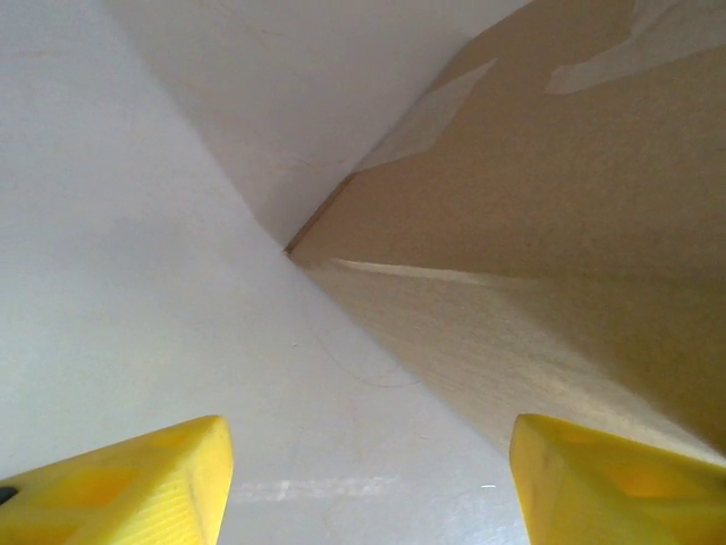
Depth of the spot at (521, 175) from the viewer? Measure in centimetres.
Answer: Around 8.6 cm
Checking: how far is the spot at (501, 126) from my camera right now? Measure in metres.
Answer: Around 0.107 m
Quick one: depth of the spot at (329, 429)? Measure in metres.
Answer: Around 0.178 m
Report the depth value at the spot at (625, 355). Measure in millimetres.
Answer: Around 68 mm
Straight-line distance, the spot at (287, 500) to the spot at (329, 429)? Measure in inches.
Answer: Around 1.2 in
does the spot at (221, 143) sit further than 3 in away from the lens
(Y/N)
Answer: Y
